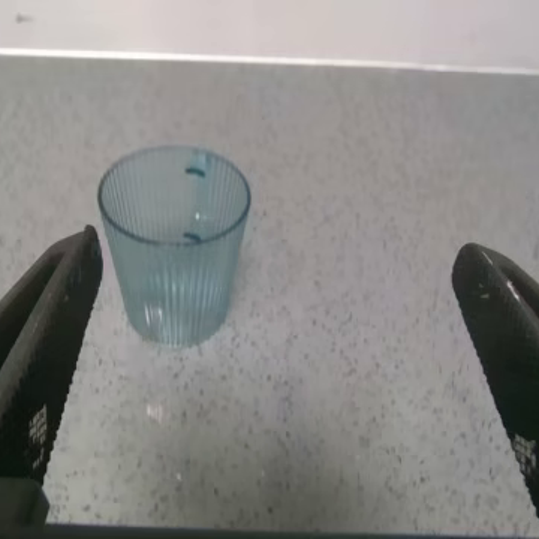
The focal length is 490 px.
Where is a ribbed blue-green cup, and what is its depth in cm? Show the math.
Position in the image: (172, 192)
Opposite edges: (174, 147), (174, 345)
Apparent size = 345 - 147 = 198 px
Real size ≈ 12.6 cm
Depth = focal length · real size / apparent size = 490 · 12.6 / 198 = 31.2 cm
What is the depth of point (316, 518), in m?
0.265
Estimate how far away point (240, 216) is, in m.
0.261
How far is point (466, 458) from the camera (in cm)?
29.3
